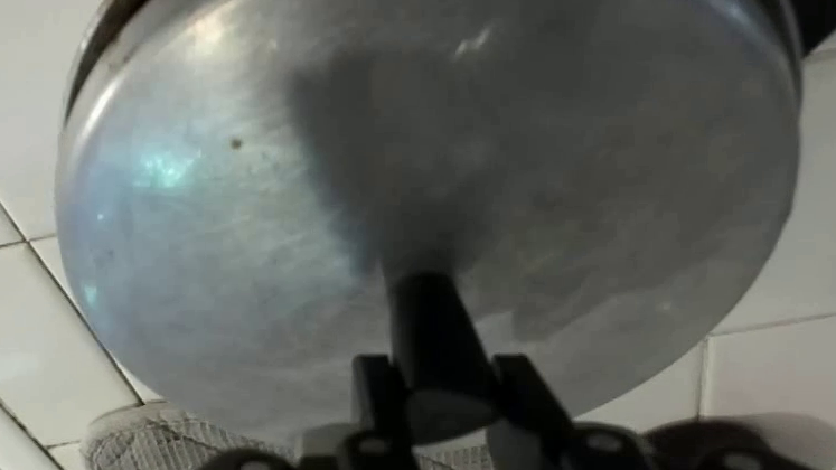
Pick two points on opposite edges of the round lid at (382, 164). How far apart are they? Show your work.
Real size ~ 15.1 cm
Endpoints: (58, 194), (797, 126)
Size in pixels = sqrt((797 - 58)**2 + (194 - 126)**2) = 742 px
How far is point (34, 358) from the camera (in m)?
0.320
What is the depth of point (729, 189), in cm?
17.2
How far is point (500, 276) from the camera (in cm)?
18.5
